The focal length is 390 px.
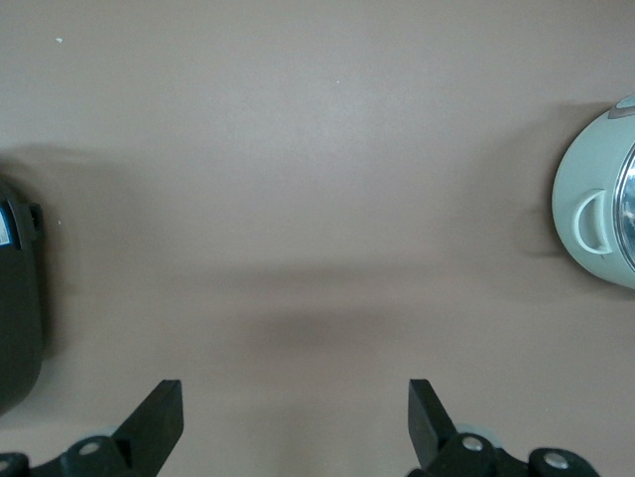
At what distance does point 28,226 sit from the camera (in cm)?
50.9

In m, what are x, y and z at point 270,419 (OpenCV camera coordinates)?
(-0.077, 0.273, 0.591)

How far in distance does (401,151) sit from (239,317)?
0.33 meters

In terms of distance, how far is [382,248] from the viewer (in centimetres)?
54.7

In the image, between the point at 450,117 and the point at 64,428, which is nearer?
the point at 450,117

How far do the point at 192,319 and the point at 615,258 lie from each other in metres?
0.55

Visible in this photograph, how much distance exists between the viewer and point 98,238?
0.55m

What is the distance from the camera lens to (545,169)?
20.75 inches

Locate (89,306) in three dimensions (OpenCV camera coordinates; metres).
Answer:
(-0.343, 0.095, 0.567)

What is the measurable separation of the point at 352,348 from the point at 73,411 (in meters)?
0.45

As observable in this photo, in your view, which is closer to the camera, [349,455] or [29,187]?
[29,187]

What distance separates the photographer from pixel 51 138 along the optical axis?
1.737 ft

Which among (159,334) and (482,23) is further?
(159,334)

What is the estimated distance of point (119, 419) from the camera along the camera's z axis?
23.42 inches

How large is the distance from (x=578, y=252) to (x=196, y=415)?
1.926 feet

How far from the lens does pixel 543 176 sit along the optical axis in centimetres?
52.9

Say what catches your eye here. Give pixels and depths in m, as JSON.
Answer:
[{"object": "cooker", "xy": [19, 308], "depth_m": 0.505}]

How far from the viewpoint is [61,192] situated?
0.54 m
